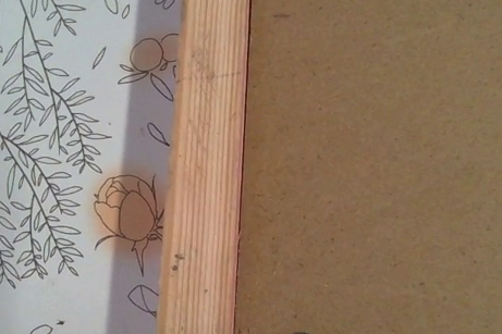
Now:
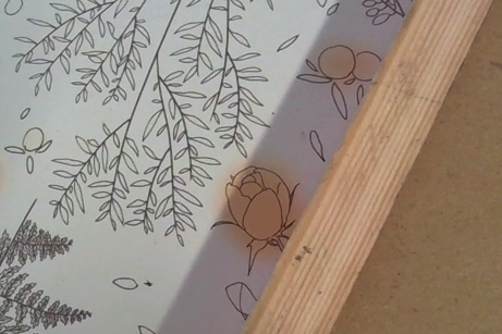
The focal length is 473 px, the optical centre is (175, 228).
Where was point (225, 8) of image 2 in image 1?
[36, 51]
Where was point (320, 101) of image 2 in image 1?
[145, 95]
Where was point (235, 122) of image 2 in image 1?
[81, 146]
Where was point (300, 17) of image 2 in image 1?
[100, 31]
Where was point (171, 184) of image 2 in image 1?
[47, 225]
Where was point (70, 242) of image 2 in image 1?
out of view
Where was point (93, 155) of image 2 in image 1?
out of view
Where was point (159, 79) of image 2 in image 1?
[3, 138]
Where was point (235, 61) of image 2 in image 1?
[61, 93]
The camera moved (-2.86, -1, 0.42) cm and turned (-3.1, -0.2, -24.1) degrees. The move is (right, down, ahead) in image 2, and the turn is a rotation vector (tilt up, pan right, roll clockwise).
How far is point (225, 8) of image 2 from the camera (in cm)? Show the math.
In image 1: (36, 51)
Lens distortion: small
With the camera's turn undone = (36, 51) rotated by (3.1, 0.2, 24.1) degrees = (126, -20)
Disparity in x = 126 - 225 = -99 px
Pixels from centre = 126 - 175 = -49 px
Depth = (focal length * move right - pixels from centre * move ahead) / disparity = (473 * (-2.86) - (-49) * 0.42) / (-99) = (-1352.78 - (-20.58)) / (-99) = -1332.2 / (-99) = 13.5 cm
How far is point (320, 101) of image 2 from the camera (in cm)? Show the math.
In image 1: (145, 95)
Lens distortion: small
With the camera's turn undone = (145, 95) rotated by (3.1, 0.2, 24.1) degrees = (209, 67)
Disparity in x = 209 - 320 = -111 px
Pixels from centre = 209 - 175 = 34 px
Depth = (focal length * move right - pixels from centre * move ahead) / disparity = (473 * (-2.86) - 34 * 0.42) / (-111) = (-1352.78 - 14.28) / (-111) = -1367.06 / (-111) = 12.3 cm
